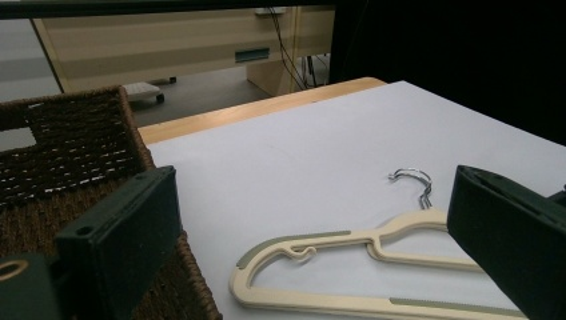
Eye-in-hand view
Prompt: What's the straight distance from the spot at pixel (59, 62) over to the spot at pixel (337, 130) (mm)? Tell me briefly.
Response: 1253 mm

Prompt: What's the straight distance from the spot at pixel (7, 168) over to the spot at pixel (150, 99) (mm)? Tell me briefly.
Response: 1783 mm

Prompt: What's the straight distance from the spot at pixel (35, 171) over to the spot at pixel (271, 158) (mm)? Tell me briefly.
Response: 281 mm

Prompt: is the spot at pixel (337, 130) closer than 900 mm to the camera
Write 1 for yes and 0 for no.
Response: 1

Prompt: Of the spot at pixel (279, 271) and the spot at pixel (150, 99), which is a longer way from the camera? Tell me briefly.
Response: The spot at pixel (150, 99) is the more distant one.

Prompt: The spot at pixel (35, 171) or the spot at pixel (59, 62), farther from camera? Tell me briefly.
Response: The spot at pixel (59, 62), it's more distant.

Prompt: Is the camera closer to the spot at pixel (7, 168) than to the spot at pixel (271, 158)? Write 1 for yes and 0 for no.
Response: 1

